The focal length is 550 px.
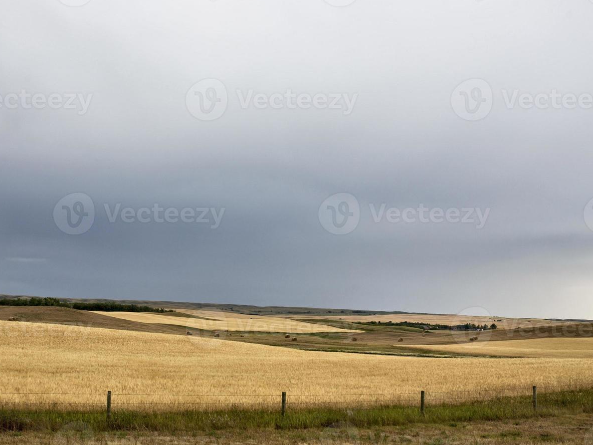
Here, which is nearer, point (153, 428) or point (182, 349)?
point (153, 428)

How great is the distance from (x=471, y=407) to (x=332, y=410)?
6.03 metres

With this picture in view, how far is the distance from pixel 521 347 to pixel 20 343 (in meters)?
64.3

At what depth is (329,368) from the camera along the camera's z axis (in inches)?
1491

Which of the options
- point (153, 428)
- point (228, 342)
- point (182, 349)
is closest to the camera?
point (153, 428)

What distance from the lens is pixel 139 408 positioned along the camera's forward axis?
19652 mm

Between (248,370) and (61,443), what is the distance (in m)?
20.9

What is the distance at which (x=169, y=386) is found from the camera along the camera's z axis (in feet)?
84.3

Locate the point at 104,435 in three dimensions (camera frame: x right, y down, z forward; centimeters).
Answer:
(-550, 613, 1557)

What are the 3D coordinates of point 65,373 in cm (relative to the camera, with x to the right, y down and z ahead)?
(-1202, 789, 2815)

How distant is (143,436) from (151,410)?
3.51 meters

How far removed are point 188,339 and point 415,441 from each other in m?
43.2

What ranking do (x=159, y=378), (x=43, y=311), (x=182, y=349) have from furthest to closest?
(x=43, y=311)
(x=182, y=349)
(x=159, y=378)

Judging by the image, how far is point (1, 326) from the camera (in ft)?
168

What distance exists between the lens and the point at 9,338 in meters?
45.1

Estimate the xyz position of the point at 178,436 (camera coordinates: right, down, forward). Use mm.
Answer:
(-3495, 6345, 16198)

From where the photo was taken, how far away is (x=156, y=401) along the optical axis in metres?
21.2

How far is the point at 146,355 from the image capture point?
41383 mm

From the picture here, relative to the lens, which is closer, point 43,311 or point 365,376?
point 365,376

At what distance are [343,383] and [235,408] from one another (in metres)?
10.2

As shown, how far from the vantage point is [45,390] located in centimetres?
2226

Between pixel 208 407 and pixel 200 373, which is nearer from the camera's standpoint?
pixel 208 407

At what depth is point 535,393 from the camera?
25080 millimetres
